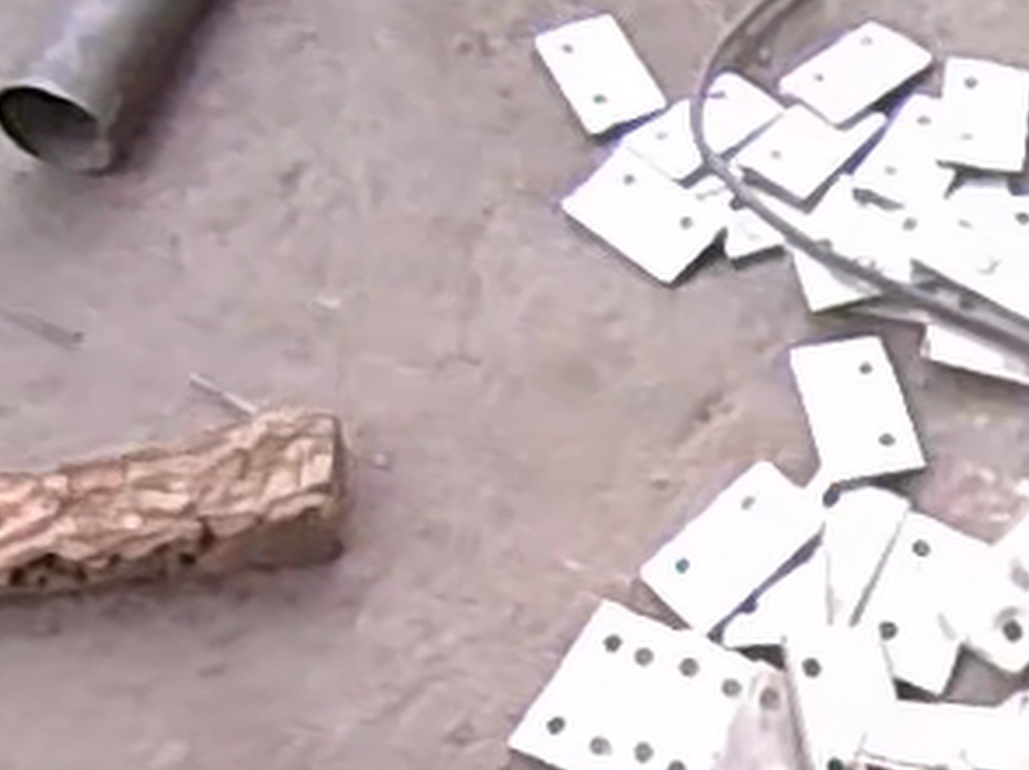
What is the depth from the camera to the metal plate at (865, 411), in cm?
86.3
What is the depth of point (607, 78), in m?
0.996
